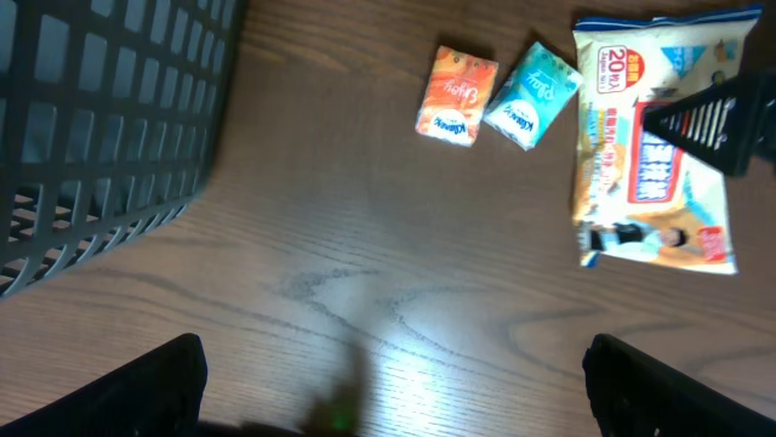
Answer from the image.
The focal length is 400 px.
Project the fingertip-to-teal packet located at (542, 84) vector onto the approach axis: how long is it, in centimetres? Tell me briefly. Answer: 27.0 cm from the fingertips.
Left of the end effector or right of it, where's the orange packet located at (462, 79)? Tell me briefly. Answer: Going by the photo, right.
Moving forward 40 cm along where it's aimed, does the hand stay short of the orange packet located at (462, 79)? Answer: No.
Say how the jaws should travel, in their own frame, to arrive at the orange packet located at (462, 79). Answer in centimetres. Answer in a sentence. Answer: In the end effector's own frame, reaching the orange packet located at (462, 79) takes a move of 5.9 cm right, 3.2 cm up and 27.7 cm forward.
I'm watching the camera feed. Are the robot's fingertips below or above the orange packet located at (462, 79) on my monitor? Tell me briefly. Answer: The robot's fingertips appear below the orange packet located at (462, 79) in the frame.
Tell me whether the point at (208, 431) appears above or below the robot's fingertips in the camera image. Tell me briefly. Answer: In the camera image, the point at (208, 431) is below the robot's fingertips.
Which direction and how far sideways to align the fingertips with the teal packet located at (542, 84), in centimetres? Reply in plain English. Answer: 12.5 cm right to line up with the teal packet located at (542, 84).
